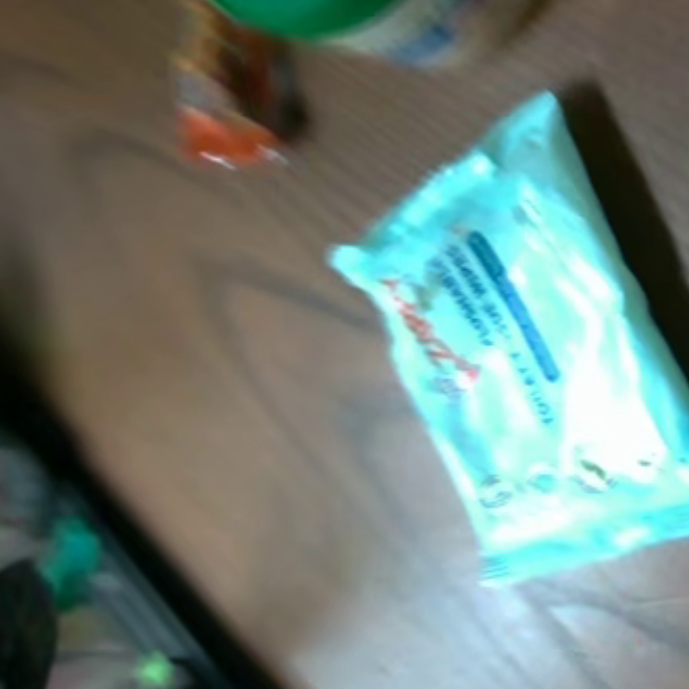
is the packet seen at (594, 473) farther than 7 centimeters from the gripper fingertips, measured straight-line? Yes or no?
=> Yes
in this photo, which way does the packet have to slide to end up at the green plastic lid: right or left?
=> Left
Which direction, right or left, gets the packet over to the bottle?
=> Left
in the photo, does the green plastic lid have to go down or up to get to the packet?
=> Down
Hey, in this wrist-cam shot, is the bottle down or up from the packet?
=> Up
